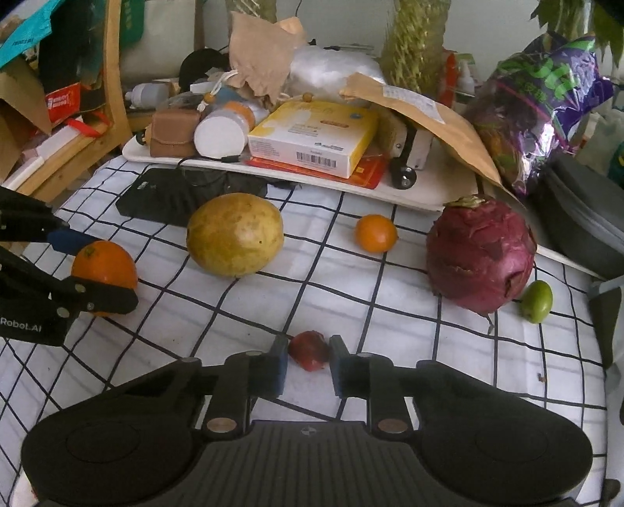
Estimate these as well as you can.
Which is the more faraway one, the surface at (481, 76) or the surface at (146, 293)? Of the surface at (481, 76) and the surface at (146, 293), the more distant from the viewpoint is the surface at (481, 76).
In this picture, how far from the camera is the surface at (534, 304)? From the lens, the surface at (534, 304) is about 164 millimeters away.
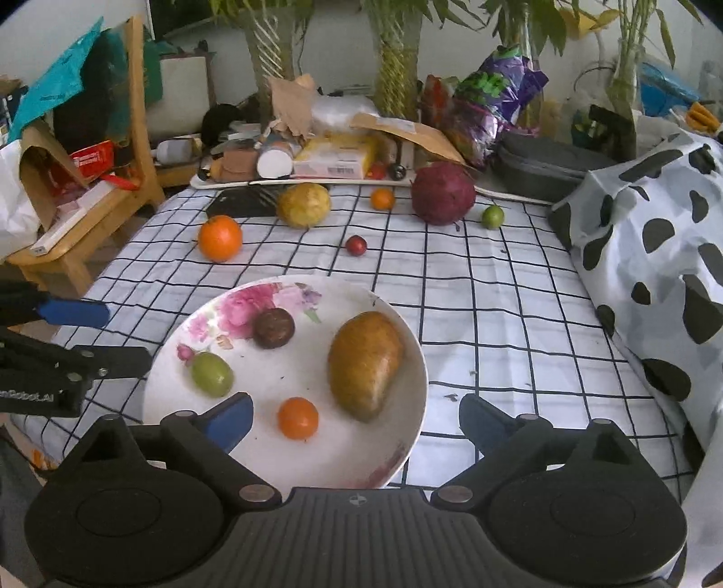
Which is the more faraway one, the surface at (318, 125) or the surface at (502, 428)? Of the surface at (318, 125) and the surface at (502, 428), the more distant from the viewpoint is the surface at (318, 125).
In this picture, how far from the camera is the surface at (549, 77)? From the lens, the surface at (549, 77) is about 723 millimeters away.
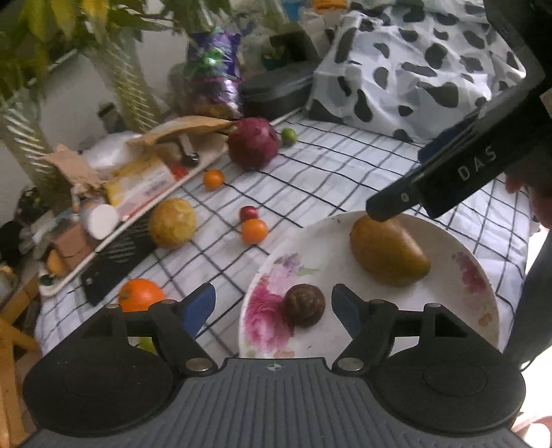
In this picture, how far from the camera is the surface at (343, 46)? From the lens, the surface at (343, 46) is about 386 millimeters away.
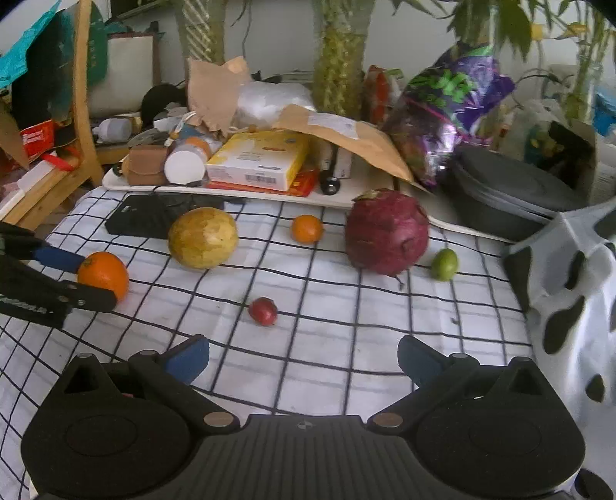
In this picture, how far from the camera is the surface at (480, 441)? From the lens, the surface at (480, 441) is about 43 millimeters away.
